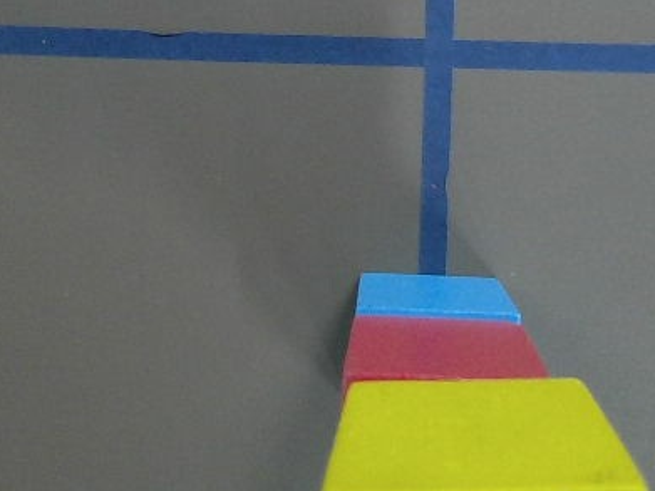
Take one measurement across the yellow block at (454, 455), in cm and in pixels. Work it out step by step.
Physical span ≈ 5.0 cm
Edges: (330, 455), (629, 455)
Span in the image = 629 − 330 = 299 px
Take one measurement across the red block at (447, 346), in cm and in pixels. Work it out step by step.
Physical span ≈ 5.1 cm
Edges: (348, 354), (530, 340)
Span in the image = √((530 − 348)² + (354 − 340)²) = 183 px
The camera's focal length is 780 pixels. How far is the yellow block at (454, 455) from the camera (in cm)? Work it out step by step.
Distance from the camera = focal length × physical span ÷ span in the image = 780 × 5.0 ÷ 299 = 13.0 cm
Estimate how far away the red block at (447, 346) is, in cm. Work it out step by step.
Distance from the camera = focal length × physical span ÷ span in the image = 780 × 5.1 ÷ 183 = 21.7 cm
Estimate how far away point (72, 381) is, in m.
0.277
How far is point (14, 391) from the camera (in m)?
0.277
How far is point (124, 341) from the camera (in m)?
0.277
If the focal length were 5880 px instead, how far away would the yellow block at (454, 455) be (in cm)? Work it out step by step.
Distance from the camera = focal length × physical span ÷ span in the image = 5880 × 5.0 ÷ 299 = 98.3 cm
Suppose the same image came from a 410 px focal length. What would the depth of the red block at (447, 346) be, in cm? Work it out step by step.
Distance from the camera = focal length × physical span ÷ span in the image = 410 × 5.1 ÷ 183 = 11.4 cm
